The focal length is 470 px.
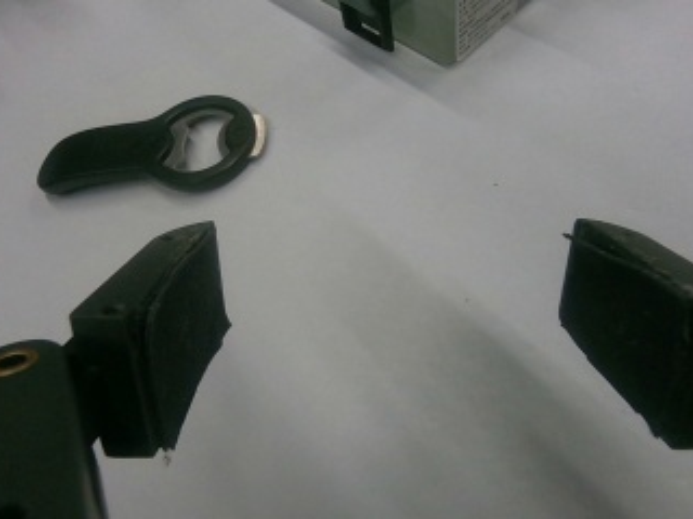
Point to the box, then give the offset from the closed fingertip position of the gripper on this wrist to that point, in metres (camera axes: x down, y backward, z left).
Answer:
[442, 24], offset (-0.092, -0.057, -0.023)

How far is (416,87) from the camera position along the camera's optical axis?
7.20 inches

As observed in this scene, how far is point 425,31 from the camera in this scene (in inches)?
6.97

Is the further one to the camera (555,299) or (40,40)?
(40,40)

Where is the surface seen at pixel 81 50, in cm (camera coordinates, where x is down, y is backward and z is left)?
(-11.2, -25.3, 14.1)

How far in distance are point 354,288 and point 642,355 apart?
0.284 ft

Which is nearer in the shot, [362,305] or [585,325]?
[585,325]

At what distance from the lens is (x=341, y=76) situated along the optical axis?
195 millimetres

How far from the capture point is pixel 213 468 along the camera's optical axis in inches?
5.20

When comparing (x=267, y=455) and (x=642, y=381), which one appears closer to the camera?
(x=642, y=381)

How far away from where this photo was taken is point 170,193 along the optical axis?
0.614 feet

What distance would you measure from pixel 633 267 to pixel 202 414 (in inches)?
4.71

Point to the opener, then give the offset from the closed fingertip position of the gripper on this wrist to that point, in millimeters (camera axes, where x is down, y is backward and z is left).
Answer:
(154,152), offset (-48, -73, 86)

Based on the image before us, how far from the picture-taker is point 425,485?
0.383ft

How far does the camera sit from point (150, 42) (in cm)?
24.1

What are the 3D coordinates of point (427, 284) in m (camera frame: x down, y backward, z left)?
(0.008, -0.143, -0.025)

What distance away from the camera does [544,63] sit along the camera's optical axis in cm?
17.5

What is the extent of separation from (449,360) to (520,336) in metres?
0.021
